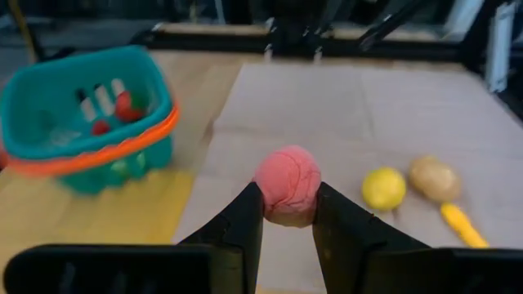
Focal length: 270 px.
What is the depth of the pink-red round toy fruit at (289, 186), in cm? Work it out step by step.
Real size ≈ 3.0 cm
Edge pixels: (277, 150), (303, 226)
Size in the image = √((303 − 277)² + (226 − 150)²) = 80 px
Depth = focal length × real size / size in the image = 270 × 3.0 / 80 = 10.1 cm
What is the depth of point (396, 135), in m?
0.378
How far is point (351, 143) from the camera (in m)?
0.365
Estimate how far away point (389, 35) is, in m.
0.610
